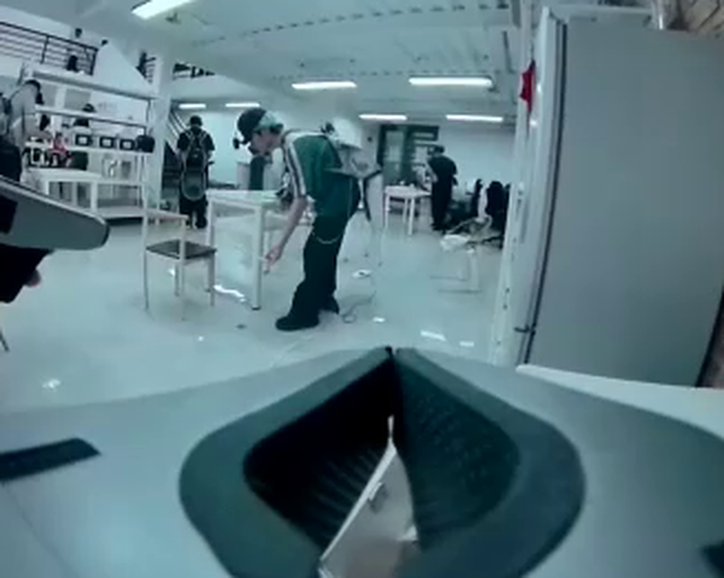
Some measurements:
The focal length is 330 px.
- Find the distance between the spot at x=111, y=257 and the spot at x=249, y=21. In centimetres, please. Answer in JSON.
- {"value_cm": 317.7}
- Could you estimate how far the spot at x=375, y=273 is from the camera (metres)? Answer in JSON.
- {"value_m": 3.515}
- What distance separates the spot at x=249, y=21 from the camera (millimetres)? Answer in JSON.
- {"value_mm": 3193}
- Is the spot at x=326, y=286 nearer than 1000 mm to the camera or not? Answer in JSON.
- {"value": false}
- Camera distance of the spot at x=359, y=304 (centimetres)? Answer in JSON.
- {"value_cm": 275.0}
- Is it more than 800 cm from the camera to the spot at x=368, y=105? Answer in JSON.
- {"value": false}
